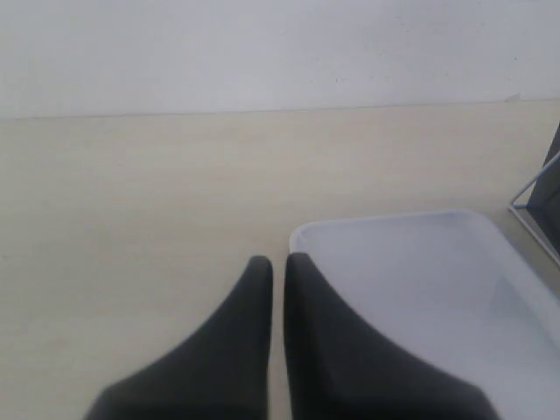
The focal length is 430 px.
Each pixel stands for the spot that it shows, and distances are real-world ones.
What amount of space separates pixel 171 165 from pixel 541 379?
0.44m

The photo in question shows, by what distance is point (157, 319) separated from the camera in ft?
1.14

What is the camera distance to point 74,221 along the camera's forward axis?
0.46 metres

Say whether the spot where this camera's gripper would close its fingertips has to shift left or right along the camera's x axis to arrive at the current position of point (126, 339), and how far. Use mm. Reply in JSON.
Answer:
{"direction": "left", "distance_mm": 118}

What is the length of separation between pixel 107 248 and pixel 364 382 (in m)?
0.41

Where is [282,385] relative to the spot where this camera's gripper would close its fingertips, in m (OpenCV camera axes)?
(0.001, 0.101, 0.175)

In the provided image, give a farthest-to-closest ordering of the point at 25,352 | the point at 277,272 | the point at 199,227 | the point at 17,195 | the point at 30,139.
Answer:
1. the point at 30,139
2. the point at 17,195
3. the point at 199,227
4. the point at 25,352
5. the point at 277,272

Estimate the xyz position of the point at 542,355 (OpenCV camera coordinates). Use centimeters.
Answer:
(18.3, 11.5, 30.2)

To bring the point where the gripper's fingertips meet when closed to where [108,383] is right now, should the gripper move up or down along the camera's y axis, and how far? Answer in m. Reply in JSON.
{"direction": "down", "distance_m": 0.102}

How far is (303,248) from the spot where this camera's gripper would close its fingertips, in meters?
0.29

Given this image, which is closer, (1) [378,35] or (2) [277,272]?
(2) [277,272]

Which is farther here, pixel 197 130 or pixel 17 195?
pixel 197 130

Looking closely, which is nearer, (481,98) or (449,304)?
(449,304)

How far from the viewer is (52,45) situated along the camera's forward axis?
0.64m

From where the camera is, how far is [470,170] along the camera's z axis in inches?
20.35

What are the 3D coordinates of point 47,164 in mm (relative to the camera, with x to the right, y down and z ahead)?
(-307, -35, 578)

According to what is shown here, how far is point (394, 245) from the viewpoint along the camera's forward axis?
40.5 cm

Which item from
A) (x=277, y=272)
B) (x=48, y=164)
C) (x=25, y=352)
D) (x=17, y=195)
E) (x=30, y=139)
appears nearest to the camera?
(x=277, y=272)

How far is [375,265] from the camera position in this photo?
0.38 meters

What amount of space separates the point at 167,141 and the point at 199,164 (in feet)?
0.31

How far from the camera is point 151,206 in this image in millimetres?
481

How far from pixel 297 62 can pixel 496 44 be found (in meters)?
0.29

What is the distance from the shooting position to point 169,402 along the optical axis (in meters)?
0.05

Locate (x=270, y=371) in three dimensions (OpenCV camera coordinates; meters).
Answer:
(-0.005, 0.127, 0.303)

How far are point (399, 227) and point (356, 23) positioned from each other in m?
0.34

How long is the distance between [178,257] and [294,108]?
0.37 m

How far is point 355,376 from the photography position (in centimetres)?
6.0
